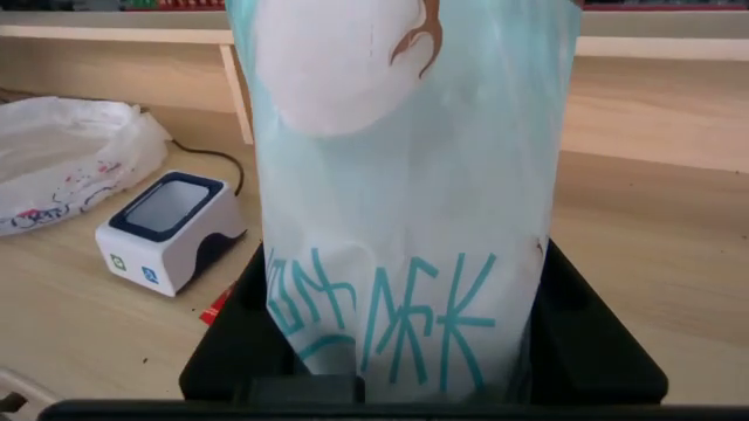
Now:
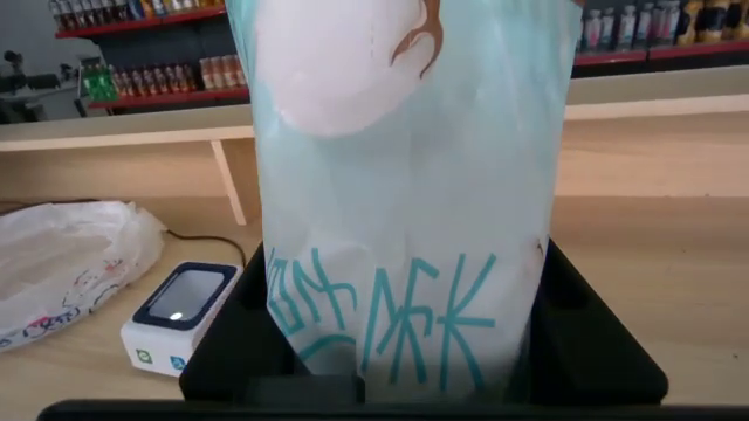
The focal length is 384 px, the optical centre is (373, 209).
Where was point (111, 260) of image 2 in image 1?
[106, 161]
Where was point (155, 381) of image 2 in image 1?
[130, 290]
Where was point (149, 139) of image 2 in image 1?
[155, 37]
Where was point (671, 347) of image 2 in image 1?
[700, 340]
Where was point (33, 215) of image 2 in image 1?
[37, 107]
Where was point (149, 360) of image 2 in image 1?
[123, 267]
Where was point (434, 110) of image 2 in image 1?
moved
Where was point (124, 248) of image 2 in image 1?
[120, 151]
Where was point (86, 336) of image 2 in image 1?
[73, 234]
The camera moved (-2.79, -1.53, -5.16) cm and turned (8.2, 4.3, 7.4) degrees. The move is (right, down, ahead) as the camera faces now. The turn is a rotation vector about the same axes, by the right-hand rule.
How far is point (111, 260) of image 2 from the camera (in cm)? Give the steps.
Same point in image 1: (106, 161)
Lens distortion: small
Without the rotation = (106, 161) rotated by (-8.2, -4.3, -7.4) degrees = (61, 254)
Shift in x = 61 − 111 = -50 px
Pixels from centre = 61 − 373 = -312 px
Depth = (focal length × move right − pixels from centre × move ahead) / shift = (384 × (-2.79) − (-312) × (-5.16)) / (-50) = (-1071.36 − 1609.92) / (-50) = -2681.28 / (-50) = 53.6 cm
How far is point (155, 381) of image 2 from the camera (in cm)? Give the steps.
Same point in image 1: (130, 290)
Lens distortion: small
Without the rotation = (130, 290) rotated by (-8.2, -4.3, -7.4) degrees = (92, 392)
Shift in x = 92 − 155 = -63 px
Pixels from centre = 92 − 373 = -281 px
Depth = (focal length × move right − pixels from centre × move ahead) / shift = (384 × (-2.79) − (-281) × (-5.16)) / (-63) = (-1071.36 − 1449.96) / (-63) = -2521.32 / (-63) = 40.0 cm
